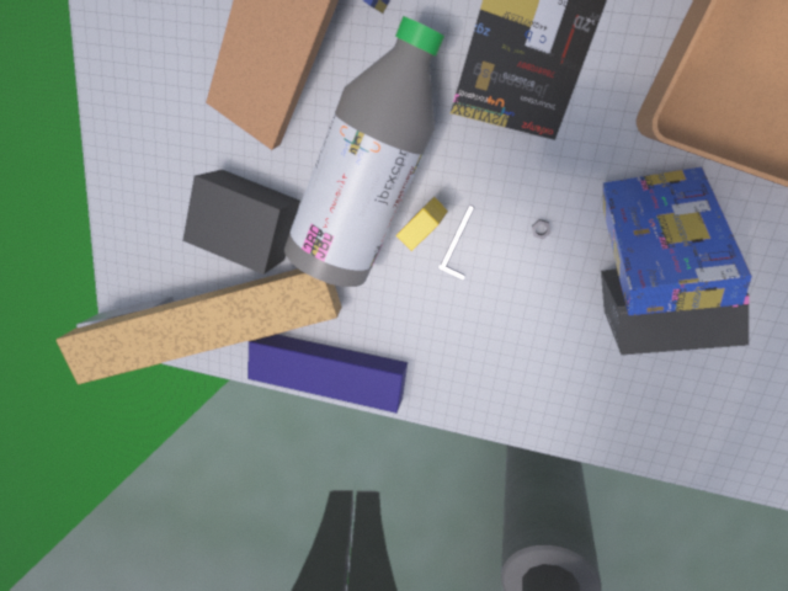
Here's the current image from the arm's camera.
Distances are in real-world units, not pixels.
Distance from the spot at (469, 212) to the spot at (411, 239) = 60 mm
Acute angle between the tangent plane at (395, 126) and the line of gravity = 65°
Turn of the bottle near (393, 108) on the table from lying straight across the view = 66°
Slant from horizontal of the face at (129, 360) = 11°
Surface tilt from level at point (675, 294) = 31°
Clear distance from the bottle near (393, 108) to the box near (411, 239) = 8 mm
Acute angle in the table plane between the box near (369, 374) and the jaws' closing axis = 6°
